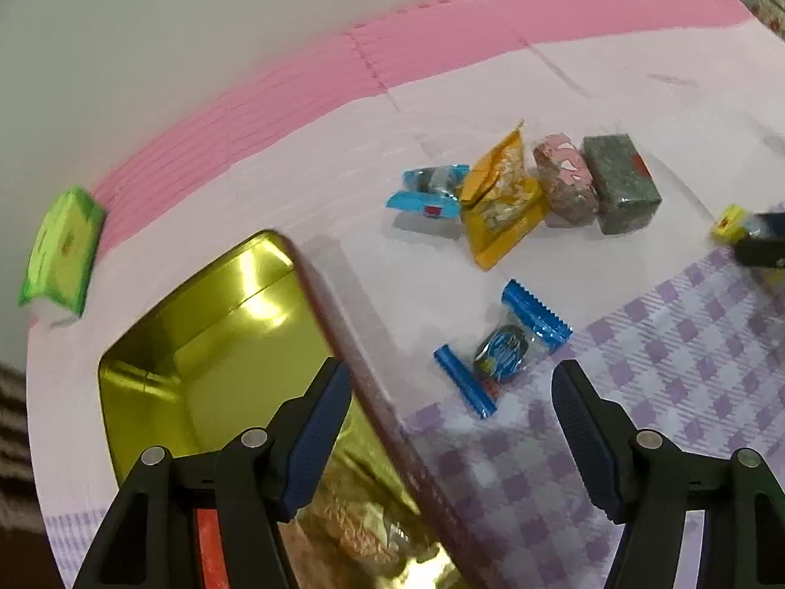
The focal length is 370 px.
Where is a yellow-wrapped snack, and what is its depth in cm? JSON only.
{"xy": [503, 204], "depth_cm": 22.4}
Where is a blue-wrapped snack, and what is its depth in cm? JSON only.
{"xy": [530, 332], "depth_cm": 21.0}
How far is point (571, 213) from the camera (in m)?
0.224
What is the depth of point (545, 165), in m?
0.225
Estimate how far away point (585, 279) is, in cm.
22.0
